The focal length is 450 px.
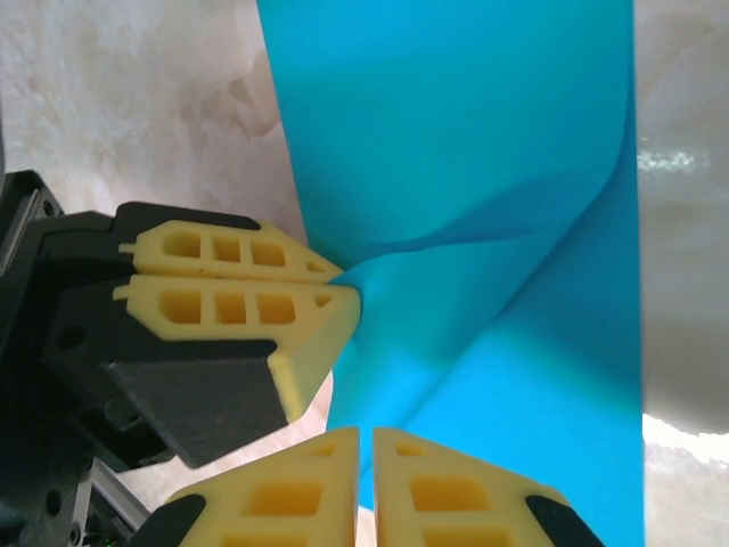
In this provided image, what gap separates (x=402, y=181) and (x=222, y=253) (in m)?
0.05

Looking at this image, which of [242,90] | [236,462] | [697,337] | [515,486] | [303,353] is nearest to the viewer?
[515,486]

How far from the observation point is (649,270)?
0.09 m

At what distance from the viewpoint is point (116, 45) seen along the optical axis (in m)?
0.20

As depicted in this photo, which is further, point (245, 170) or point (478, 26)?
point (245, 170)

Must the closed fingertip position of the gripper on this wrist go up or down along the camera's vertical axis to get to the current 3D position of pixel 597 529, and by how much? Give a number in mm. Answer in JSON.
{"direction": "down", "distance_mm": 26}

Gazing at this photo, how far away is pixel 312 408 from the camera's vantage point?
0.17m

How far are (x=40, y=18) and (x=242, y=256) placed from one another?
0.784 ft

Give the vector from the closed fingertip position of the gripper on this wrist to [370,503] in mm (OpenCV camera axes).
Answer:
(1, 45, 67)

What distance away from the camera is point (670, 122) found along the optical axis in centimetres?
8.1

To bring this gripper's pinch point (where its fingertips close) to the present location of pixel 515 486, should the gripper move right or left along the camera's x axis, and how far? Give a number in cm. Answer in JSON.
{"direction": "right", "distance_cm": 2.1}

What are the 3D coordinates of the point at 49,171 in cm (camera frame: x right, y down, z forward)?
(-21.2, -7.2, 29.8)

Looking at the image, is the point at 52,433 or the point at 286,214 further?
the point at 286,214

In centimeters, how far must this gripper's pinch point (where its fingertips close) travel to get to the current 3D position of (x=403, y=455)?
1.7

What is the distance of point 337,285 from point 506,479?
0.245 ft

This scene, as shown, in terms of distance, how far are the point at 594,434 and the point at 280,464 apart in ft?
0.24

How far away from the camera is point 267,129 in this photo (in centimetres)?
15.0

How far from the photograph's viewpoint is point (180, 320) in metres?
0.11

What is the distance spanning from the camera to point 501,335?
112mm

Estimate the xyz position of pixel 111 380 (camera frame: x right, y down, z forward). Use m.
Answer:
(-0.052, 0.021, 0.091)

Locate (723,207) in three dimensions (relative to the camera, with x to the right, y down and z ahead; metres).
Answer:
(0.064, -0.013, 0.079)

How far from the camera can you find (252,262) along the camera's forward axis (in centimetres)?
12.2

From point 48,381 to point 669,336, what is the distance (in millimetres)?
131

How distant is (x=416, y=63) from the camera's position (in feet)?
0.36

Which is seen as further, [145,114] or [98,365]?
[145,114]

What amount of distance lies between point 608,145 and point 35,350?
126mm

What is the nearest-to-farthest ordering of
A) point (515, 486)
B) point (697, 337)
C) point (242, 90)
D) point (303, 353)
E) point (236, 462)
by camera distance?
point (515, 486)
point (697, 337)
point (303, 353)
point (242, 90)
point (236, 462)
